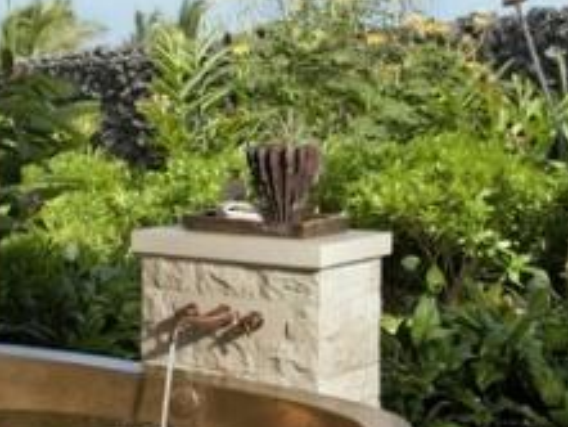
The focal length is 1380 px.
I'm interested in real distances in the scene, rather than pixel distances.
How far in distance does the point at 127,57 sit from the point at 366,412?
731 cm

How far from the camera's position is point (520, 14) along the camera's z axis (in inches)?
333

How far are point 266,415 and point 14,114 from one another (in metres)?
4.46

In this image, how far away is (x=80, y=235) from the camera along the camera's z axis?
7.80 metres

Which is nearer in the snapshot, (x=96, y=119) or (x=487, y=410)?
(x=487, y=410)

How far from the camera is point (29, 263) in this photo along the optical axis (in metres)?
6.65

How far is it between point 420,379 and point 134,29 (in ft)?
19.8

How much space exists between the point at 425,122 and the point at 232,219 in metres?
4.05

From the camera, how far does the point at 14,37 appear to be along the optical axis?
11.0m

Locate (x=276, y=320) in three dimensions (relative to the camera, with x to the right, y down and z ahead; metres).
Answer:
(-0.02, 0.31, 4.11)

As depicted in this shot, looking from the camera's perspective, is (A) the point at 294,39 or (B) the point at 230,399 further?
(A) the point at 294,39

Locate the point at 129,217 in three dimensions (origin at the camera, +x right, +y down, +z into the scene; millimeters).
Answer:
(-914, 23, 8142)

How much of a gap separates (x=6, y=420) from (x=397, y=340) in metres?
2.15

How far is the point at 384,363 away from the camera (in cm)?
531

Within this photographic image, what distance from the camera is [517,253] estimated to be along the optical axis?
734 centimetres

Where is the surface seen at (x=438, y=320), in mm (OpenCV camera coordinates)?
(593, 410, 5398)

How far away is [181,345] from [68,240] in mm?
3442

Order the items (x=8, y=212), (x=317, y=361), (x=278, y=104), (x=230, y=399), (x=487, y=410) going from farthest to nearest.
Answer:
(x=278, y=104)
(x=8, y=212)
(x=487, y=410)
(x=317, y=361)
(x=230, y=399)

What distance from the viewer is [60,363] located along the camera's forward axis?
142 inches

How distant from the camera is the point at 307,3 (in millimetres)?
8793

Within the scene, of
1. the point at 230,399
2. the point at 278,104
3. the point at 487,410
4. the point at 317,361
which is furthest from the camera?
the point at 278,104

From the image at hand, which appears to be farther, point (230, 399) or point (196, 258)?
point (196, 258)

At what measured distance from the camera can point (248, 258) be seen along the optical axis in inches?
162
